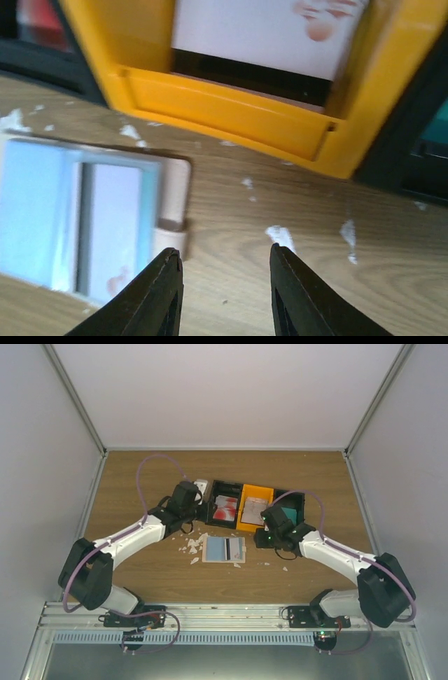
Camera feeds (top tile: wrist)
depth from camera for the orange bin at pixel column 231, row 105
4.4 inches

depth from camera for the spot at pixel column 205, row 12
5.4 inches

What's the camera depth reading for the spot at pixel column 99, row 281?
6.8 inches

